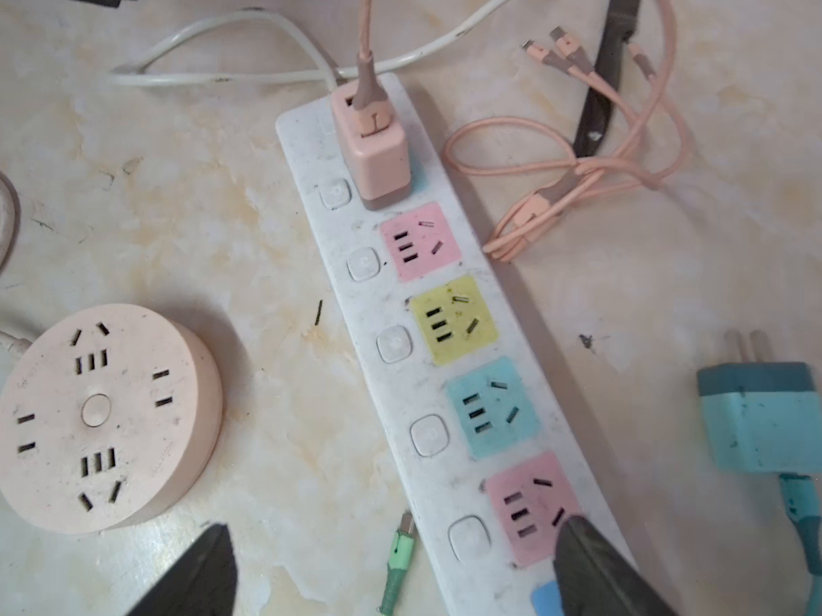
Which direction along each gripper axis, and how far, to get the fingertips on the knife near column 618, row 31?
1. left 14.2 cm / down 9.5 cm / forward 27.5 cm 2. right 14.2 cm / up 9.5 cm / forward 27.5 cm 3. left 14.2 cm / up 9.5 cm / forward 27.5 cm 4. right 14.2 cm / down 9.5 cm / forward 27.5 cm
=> 2. right 14.2 cm / up 9.5 cm / forward 27.5 cm
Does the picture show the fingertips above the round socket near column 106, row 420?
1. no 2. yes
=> 1. no
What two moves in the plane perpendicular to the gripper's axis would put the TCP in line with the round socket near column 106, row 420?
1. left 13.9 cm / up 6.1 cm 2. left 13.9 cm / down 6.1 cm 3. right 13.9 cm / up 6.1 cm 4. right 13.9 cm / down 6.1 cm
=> 2. left 13.9 cm / down 6.1 cm
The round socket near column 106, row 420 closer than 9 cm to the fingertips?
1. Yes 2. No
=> 2. No
